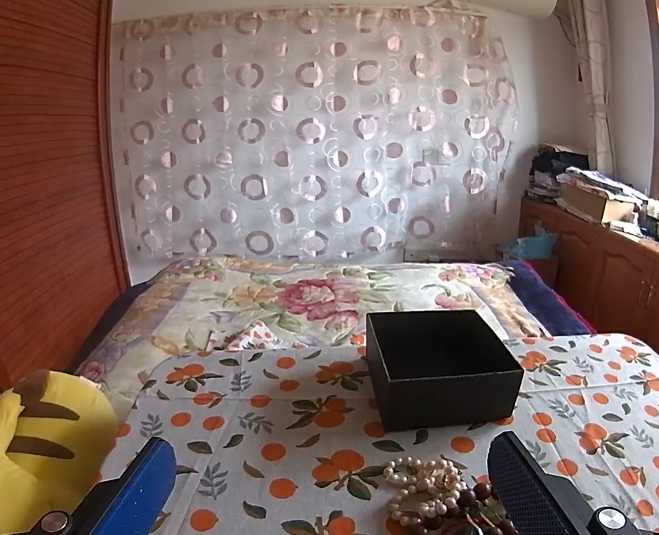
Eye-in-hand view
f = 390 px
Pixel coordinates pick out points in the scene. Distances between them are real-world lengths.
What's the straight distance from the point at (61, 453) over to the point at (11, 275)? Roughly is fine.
52 centimetres.
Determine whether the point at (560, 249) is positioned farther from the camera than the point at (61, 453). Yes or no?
Yes.
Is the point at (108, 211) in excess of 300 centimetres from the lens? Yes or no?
No.
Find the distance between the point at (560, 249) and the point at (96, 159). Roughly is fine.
216 centimetres.
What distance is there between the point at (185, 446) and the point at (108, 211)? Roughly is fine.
114 centimetres.
